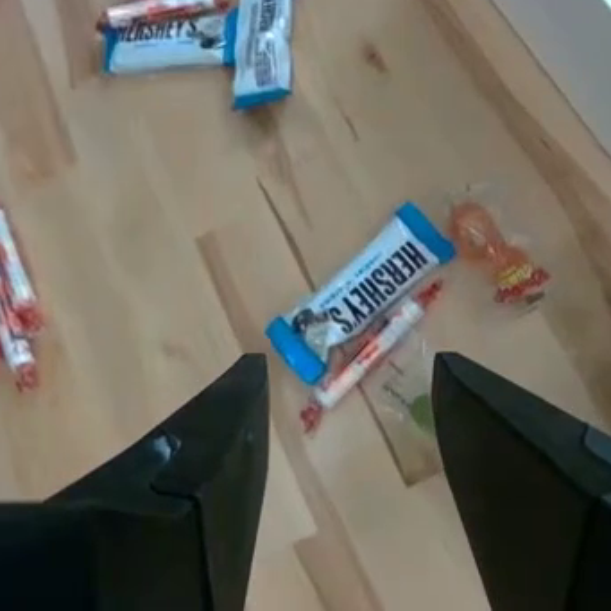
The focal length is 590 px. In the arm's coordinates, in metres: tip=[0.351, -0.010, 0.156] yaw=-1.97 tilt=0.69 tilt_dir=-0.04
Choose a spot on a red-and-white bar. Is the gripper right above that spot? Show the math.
Red-and-white bar: pixel (368, 350)
Spot straight below the gripper: (437, 424)
Offset right in the picture ≈ -0.027 m
Offset up in the picture ≈ 0.032 m
Picture right, in the arm's axes = (cos(yaw), sin(yaw)) = (cos(-1.97), sin(-1.97)) = (-0.389, -0.921)
Picture up, in the arm's axes = (-sin(yaw), cos(yaw)) = (0.921, -0.389)
Move = offset right · picture right + offset up · picture up = -0.027 · (-0.389, -0.921) + 0.032 · (0.921, -0.389) = (0.040, 0.012) m
New position = tip + move = (0.351, -0.010) + (0.040, 0.012) = (0.391, 0.002) m
Length of the move = √(0.040² + 0.012²) = 0.042 m
Lined up (within 0.02 m)? 0.042 ≥ 0.02, so no
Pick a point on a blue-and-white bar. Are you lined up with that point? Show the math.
Blue-and-white bar: pixel (359, 298)
Spot straight below the gripper: (437, 424)
Offset right in the picture ≈ -0.030 m
Offset up in the picture ≈ 0.056 m
Picture right, in the arm's axes = (cos(yaw), sin(yaw)) = (cos(-1.97), sin(-1.97)) = (-0.389, -0.921)
Picture up, in the arm's axes = (-sin(yaw), cos(yaw)) = (0.921, -0.389)
Move = offset right · picture right + offset up · picture up = -0.030 · (-0.389, -0.921) + 0.056 · (0.921, -0.389) = (0.063, 0.006) m
New position = tip + move = (0.351, -0.010) + (0.063, 0.006) = (0.414, -0.004) m
Length of the move = √(0.063² + 0.006²) = 0.063 m
Lined up (within 0.02 m)? 0.063 ≥ 0.02, so no
